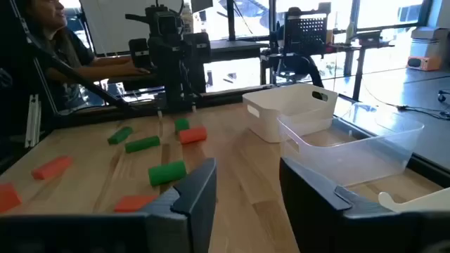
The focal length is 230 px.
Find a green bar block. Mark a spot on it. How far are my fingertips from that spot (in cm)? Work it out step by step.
Where the fingertips would meet: at (250, 166), depth ≈ 10.9 cm
Green bar block: at (139, 145), depth ≈ 50.9 cm
Forward = object depth - fingertip depth = 50.9 - 10.9 = 40.0 cm
Right of the fingertips ≈ -21.0 cm
Down from the fingertips ≈ 2.1 cm
Total distance = √(forward² + right² + down²) = √(40.0² + (-21.0)² + 2.1²) = 45.2 cm
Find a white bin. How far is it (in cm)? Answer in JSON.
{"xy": [290, 100], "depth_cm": 65.3}
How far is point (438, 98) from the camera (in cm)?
313.3
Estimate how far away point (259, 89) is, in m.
0.860
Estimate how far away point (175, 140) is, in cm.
55.0
